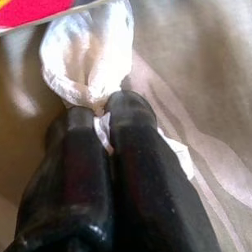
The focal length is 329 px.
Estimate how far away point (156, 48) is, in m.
0.10
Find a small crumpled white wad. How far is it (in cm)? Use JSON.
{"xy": [85, 53], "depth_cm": 9.2}
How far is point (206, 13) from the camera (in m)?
0.10
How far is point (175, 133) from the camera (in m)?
0.10
